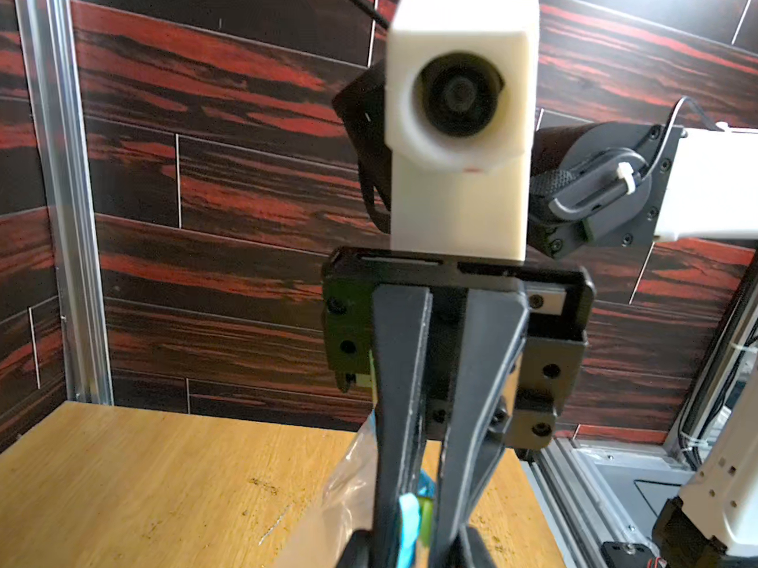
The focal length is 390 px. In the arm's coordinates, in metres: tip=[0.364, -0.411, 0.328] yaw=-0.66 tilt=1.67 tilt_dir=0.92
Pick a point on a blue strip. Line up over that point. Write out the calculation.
Blue strip: at (406, 532)
Where the gripper would land: (406, 543)
Gap right in the image ~ 0.000 m
Gap up in the image ~ 0.002 m
Image right, in the arm's axes = (cos(yaw), sin(yaw)) = (cos(-0.66), sin(-0.66)) = (0.790, -0.613)
Image up, in the arm's axes = (-sin(yaw), cos(yaw)) = (0.613, 0.790)
Move = gap right * image right + gap up * image up = 0.000 * (0.790, -0.613) + 0.002 * (0.613, 0.790) = (0.001, 0.002) m
Target = tip + move = (0.364, -0.411) + (0.001, 0.002) = (0.365, -0.409) m
Distance to move = sqrt(0.001**2 + 0.002**2) = 0.002 m
Lined up before the move (within 0.02 m)? 0.002 < 0.02, so yes
